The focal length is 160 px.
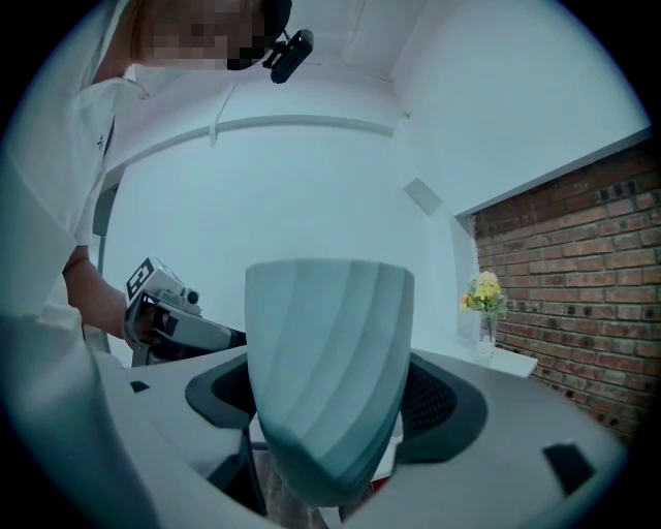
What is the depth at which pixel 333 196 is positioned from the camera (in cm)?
79.4

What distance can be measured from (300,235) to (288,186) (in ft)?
0.922

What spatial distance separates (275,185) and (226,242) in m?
0.388

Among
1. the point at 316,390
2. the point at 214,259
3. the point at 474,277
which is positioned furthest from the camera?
the point at 214,259

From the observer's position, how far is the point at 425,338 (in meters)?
0.697

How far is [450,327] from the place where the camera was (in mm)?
714

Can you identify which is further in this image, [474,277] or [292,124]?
[292,124]

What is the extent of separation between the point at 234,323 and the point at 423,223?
3.932 ft

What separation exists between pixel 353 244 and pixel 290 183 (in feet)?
1.545

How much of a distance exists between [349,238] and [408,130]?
0.836 meters

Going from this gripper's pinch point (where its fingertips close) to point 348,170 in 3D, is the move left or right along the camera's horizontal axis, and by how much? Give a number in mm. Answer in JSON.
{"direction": "right", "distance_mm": 112}

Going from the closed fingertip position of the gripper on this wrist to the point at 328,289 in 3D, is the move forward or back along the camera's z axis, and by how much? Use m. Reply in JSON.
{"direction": "back", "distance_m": 0.047}

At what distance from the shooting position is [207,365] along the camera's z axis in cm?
5.5

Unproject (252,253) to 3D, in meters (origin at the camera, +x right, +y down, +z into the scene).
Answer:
(-0.379, -0.062, 0.710)

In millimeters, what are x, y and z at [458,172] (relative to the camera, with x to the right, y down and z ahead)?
(693, -514, 628)

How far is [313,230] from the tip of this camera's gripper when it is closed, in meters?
0.700

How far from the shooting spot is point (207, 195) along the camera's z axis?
687 mm

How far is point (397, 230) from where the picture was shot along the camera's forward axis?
0.834 meters

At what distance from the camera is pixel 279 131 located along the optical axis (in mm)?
779

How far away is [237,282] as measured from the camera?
686mm

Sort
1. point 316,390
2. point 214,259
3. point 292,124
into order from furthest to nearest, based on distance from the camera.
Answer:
1. point 292,124
2. point 214,259
3. point 316,390

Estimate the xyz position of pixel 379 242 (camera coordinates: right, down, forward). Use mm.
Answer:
(264, -130, 811)

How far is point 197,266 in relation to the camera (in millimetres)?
655

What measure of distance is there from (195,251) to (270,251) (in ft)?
1.350

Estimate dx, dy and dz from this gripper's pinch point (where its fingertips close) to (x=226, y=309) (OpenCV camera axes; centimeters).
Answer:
(-50.0, 15.7, 55.9)

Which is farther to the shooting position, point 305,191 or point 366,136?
point 366,136

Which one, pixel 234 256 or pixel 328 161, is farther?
pixel 328 161
